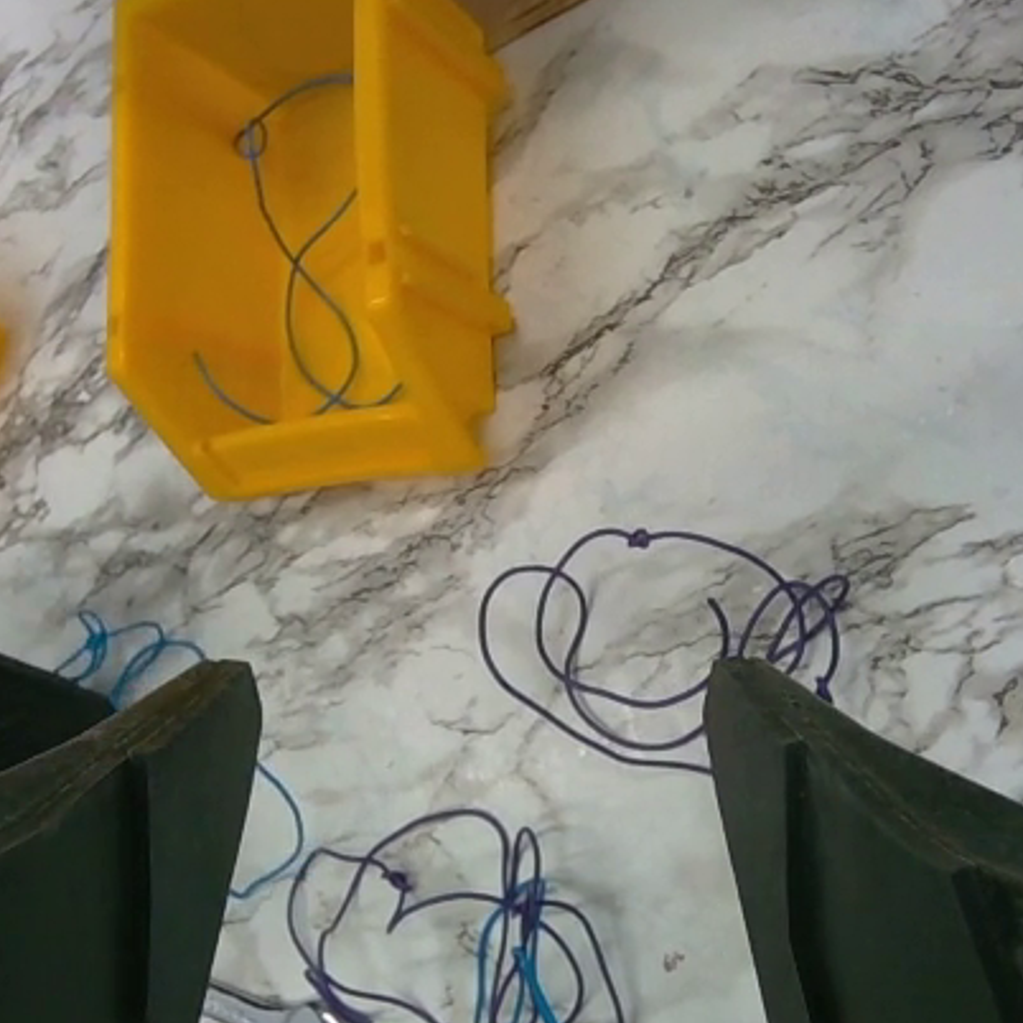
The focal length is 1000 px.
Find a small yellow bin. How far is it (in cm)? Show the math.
Position in the image: (324, 31)
Opposite edges: (113, 217), (489, 217)
Size in the image = 489 − 113 = 376 px
Actual size ≈ 13.1 cm
Depth = focal length × actual size / size in the image = 1000 × 13.1 / 376 = 34.8 cm
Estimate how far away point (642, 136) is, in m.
0.346
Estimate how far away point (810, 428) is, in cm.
30.0
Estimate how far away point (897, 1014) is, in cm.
8.0
